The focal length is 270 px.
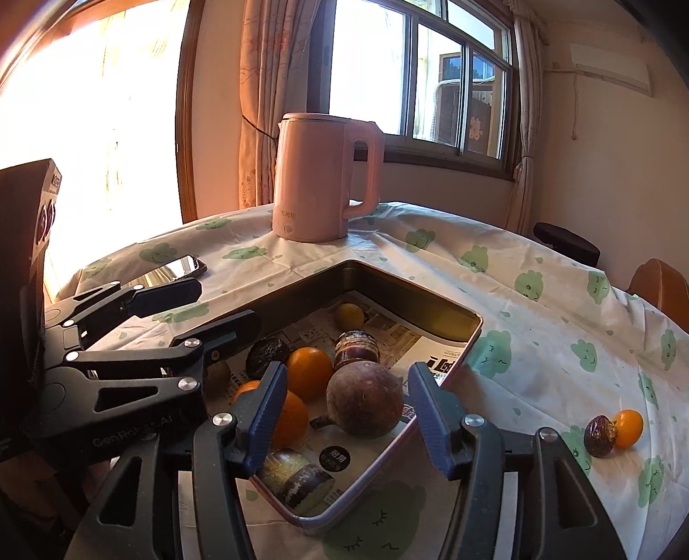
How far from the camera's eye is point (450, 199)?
63.19 inches

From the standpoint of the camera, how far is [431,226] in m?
0.423

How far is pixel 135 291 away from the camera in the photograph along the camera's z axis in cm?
13.4

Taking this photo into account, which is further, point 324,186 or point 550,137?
point 550,137

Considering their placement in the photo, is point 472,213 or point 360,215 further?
point 472,213

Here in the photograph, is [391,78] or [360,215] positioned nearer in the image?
[360,215]

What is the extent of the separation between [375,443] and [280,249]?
1.072ft

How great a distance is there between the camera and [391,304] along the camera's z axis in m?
0.265

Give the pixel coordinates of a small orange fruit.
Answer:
[627,427]

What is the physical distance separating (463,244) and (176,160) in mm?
1040

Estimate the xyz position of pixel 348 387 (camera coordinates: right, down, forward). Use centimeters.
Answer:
(0.2, 5.8, 13.8)

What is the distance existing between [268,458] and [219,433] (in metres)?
0.060

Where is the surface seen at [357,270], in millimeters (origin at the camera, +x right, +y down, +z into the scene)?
(13, -10, 279)

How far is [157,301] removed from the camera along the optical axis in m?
0.148

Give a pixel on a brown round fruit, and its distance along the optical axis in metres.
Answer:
[364,397], 0.132 metres

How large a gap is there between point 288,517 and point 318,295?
0.672ft

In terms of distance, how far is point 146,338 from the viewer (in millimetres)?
211

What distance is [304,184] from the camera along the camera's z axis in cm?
40.3

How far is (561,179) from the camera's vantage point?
164.4cm
